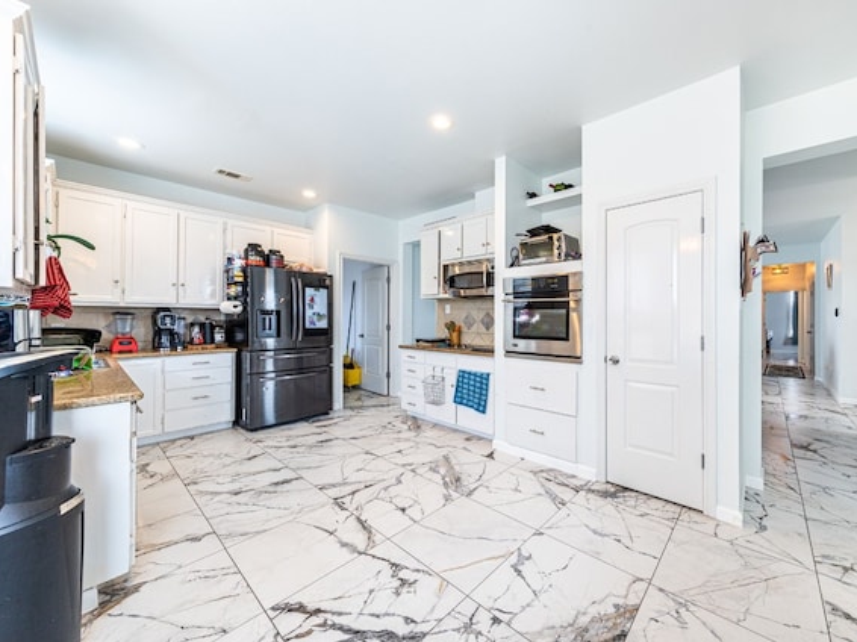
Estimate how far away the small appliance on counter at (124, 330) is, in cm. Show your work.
Edge pixels: (124, 311), (124, 353)
Actual size ≈ 41.5 cm
Size in pixels = 353 − 311 = 42 px
Focal length ≈ 380 px
Depth = focal length × actual size ÷ size in pixels = 380 × 41.5 ÷ 42 = 375.5 cm
